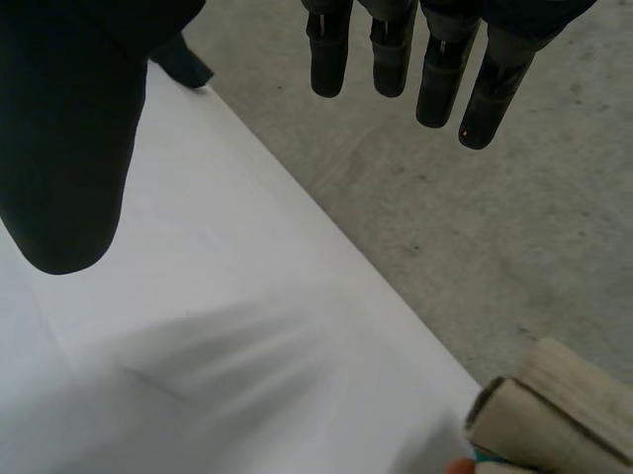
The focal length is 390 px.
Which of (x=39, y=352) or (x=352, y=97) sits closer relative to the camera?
(x=39, y=352)

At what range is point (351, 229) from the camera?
70.8cm

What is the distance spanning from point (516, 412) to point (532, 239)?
455 millimetres

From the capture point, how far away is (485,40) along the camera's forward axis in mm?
609

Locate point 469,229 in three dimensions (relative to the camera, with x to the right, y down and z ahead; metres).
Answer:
(0.248, -0.007, 0.618)

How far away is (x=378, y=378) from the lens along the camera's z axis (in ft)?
1.28

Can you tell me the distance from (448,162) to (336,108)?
0.23 m

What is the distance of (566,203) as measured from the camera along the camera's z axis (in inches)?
21.99

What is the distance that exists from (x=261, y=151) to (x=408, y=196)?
0.944ft

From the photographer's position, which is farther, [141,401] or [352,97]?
[352,97]

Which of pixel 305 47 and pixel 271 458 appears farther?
pixel 305 47

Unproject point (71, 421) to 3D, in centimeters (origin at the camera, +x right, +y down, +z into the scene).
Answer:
(-10.9, 8.4, 17.3)

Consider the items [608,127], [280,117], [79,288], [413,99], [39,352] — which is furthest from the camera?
[280,117]

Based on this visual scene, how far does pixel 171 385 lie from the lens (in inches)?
8.76

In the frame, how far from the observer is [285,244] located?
48.2cm

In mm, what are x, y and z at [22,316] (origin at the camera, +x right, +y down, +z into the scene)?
(-145, 41, 193)

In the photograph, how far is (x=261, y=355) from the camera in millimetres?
295

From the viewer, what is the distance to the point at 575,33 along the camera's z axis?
555mm

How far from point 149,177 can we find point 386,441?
0.32 m

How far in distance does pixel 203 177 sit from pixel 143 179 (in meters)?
0.10

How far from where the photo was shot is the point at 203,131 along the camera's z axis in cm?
58.1

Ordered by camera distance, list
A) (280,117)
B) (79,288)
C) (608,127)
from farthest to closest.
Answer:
(280,117), (608,127), (79,288)

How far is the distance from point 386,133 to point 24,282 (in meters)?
0.59
